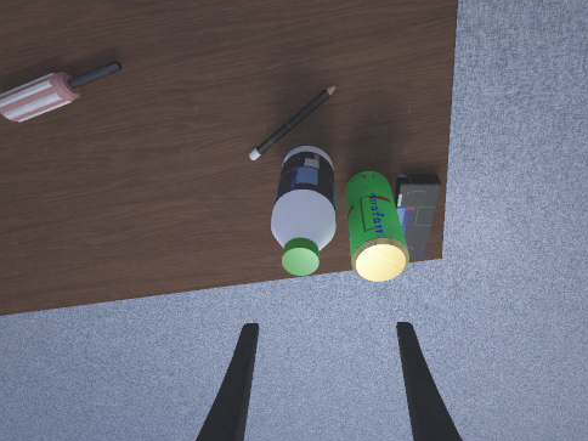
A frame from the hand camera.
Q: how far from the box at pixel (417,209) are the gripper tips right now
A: Distance is 30.1 centimetres.
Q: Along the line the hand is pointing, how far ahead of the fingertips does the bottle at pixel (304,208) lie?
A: About 16.0 centimetres.
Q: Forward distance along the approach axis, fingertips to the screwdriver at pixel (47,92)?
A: Around 25.8 centimetres forward.
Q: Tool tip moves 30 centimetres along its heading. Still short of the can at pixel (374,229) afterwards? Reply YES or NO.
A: NO
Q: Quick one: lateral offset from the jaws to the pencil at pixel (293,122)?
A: Just about 3.4 centimetres to the left.
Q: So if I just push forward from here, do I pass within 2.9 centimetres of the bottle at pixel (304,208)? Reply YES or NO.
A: NO
